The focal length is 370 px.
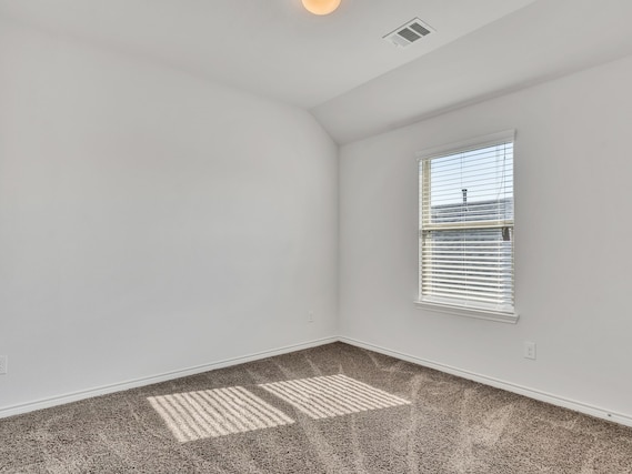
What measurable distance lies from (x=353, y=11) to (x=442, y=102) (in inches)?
48.7

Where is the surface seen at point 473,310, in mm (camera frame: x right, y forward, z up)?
(1291, 3002, -600)

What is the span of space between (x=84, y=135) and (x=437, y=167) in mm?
2874

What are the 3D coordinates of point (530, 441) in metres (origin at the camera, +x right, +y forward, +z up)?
(1.21, 2.08, -1.16)

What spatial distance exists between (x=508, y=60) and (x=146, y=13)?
2.45m

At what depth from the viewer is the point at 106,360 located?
2.69 m

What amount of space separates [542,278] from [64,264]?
133 inches

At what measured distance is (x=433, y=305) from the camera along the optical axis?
10.8 ft

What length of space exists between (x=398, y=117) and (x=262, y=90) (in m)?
1.32

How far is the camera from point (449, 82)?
293 centimetres

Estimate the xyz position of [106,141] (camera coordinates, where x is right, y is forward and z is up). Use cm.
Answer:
(-155, 271, 71)

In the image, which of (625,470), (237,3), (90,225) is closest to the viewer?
(625,470)

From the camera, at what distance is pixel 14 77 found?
93.6 inches

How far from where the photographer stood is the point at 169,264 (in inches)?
118

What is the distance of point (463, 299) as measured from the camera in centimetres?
315

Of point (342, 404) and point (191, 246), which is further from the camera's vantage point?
point (191, 246)

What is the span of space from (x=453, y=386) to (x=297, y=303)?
1.69 meters

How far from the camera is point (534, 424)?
7.44 feet

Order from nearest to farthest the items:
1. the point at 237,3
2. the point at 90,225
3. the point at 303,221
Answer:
the point at 237,3 < the point at 90,225 < the point at 303,221

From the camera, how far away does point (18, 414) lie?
2337mm

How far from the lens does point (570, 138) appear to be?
2514mm

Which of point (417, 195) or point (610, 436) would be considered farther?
point (417, 195)

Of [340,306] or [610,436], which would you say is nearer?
[610,436]
